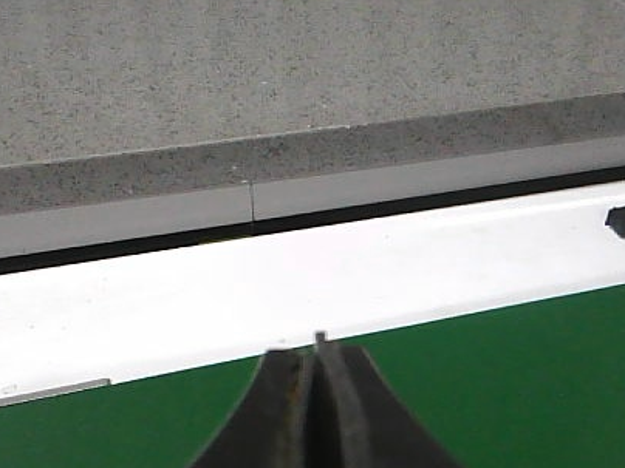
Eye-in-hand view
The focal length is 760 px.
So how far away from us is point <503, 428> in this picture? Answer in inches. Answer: 15.3 inches.
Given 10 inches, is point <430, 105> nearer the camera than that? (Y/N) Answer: N.
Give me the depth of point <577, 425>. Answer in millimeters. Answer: 389 millimeters.
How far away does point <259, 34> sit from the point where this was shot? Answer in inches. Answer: 27.1 inches.
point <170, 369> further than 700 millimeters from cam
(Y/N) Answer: N.
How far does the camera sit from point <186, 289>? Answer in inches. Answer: 22.5 inches.
